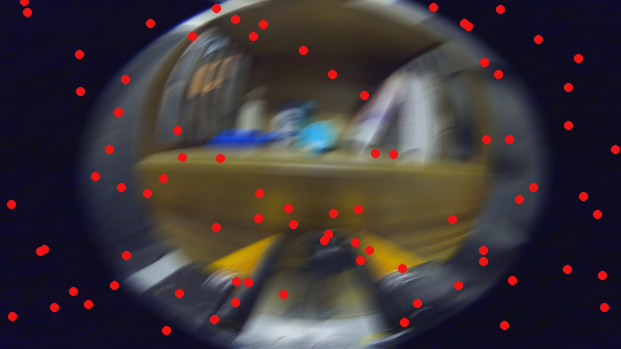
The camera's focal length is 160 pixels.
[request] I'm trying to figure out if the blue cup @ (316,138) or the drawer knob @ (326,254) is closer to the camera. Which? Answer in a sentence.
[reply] Comparing the blue cup @ (316,138) and the drawer knob @ (326,254), the smaller distance from the camera belongs to the drawer knob.
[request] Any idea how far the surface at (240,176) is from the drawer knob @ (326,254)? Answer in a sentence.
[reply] The drawer knob @ (326,254) lies at a distance from the surface at (240,176) of about 9.7 cm.
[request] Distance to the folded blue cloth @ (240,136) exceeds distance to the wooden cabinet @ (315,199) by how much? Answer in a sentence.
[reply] Measured from the camera, the folded blue cloth @ (240,136) sits behind the wooden cabinet @ (315,199) by 19.1 cm.
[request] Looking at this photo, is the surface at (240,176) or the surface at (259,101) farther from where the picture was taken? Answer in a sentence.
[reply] Comparing the surface at (259,101) and the surface at (240,176), the more distant object is the surface at (259,101).
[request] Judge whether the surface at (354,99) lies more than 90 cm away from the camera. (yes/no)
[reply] No
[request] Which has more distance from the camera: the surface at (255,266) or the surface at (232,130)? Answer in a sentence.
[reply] Between the surface at (232,130) and the surface at (255,266), the greater distance from the camera belongs to the surface at (232,130).
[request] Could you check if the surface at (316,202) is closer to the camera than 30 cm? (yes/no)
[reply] Yes
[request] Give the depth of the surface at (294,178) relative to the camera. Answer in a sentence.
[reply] Seen from the camera, the surface at (294,178) lies at a depth of 11.9 cm.
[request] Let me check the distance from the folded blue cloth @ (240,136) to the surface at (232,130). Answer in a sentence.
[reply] The estimated distance from the surface at (232,130) to the folded blue cloth @ (240,136) is 14.9 cm.
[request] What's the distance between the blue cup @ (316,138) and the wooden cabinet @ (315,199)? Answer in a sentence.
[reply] The distance separating the blue cup @ (316,138) and the wooden cabinet @ (315,199) is roughly 6.8 cm.
